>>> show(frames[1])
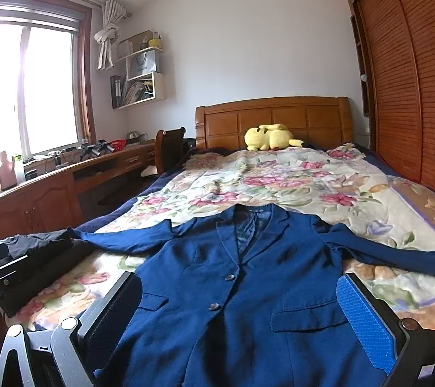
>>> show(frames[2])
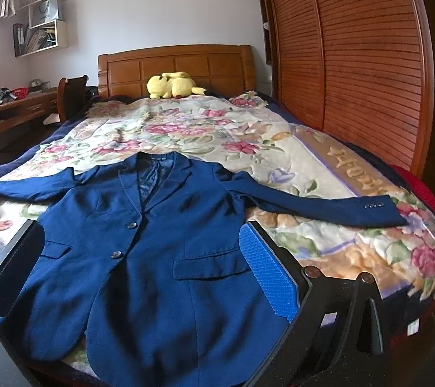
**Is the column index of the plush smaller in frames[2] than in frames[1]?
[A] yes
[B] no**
A

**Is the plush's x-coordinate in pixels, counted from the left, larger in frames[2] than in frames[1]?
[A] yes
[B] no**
B

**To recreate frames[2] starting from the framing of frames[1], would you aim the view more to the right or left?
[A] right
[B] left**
A

